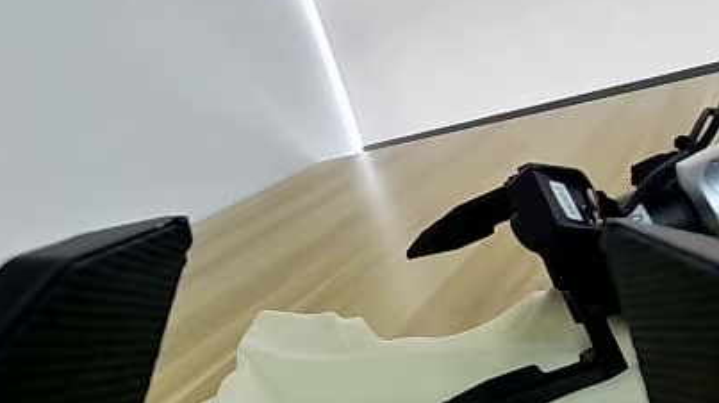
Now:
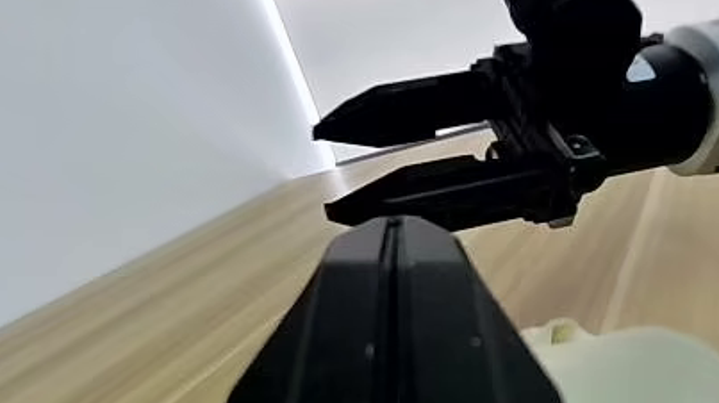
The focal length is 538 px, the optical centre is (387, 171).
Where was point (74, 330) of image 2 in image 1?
hidden
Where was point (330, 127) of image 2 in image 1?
moved
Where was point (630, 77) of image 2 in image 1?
moved
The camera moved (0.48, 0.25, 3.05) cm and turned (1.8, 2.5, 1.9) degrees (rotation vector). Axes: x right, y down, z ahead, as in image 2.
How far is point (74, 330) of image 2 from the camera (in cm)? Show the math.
Same point in image 1: hidden, so can't triangulate
Depth by eye: about 54.4 cm
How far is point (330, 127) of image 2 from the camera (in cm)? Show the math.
Same point in image 1: it moved, so can't triangulate
Depth by eye: about 23.0 cm
